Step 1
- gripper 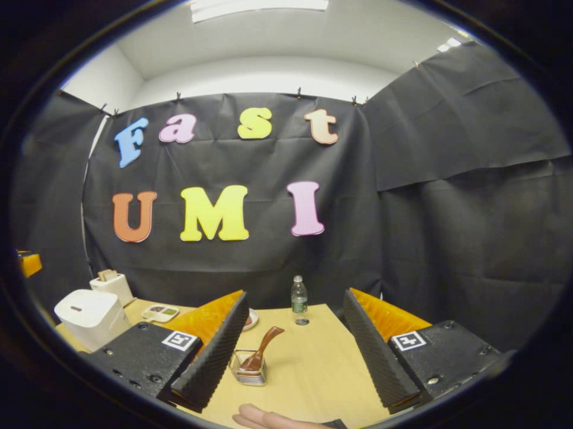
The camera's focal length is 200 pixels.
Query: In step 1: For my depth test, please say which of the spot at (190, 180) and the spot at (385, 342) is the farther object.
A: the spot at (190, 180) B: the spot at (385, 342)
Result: A: the spot at (190, 180)
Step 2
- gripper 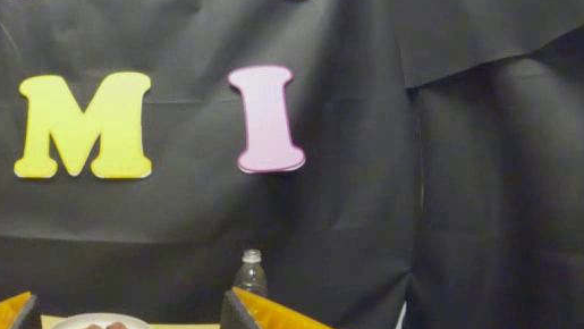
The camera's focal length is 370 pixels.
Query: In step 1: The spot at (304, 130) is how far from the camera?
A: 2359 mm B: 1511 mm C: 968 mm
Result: C: 968 mm
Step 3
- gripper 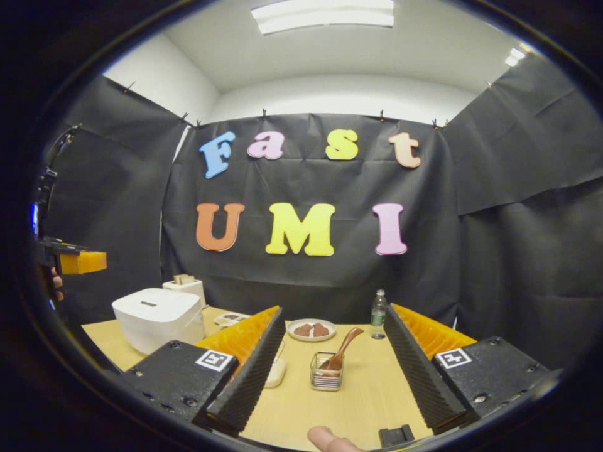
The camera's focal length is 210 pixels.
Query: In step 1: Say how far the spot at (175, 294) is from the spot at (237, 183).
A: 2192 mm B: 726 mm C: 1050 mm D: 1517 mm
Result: B: 726 mm
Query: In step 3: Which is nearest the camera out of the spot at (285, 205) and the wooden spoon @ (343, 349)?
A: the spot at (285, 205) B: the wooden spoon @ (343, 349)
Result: B: the wooden spoon @ (343, 349)
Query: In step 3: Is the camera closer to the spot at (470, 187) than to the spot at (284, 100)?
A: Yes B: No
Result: A: Yes
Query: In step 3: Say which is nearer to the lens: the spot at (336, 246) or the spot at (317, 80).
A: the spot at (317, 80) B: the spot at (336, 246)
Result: B: the spot at (336, 246)
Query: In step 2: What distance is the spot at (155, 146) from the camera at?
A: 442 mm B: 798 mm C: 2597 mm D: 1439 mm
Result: B: 798 mm
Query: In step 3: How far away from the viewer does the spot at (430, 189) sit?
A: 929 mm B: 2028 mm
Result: A: 929 mm
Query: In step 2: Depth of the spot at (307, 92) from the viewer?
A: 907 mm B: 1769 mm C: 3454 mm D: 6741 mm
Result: A: 907 mm
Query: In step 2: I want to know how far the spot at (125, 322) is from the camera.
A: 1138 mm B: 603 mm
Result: B: 603 mm
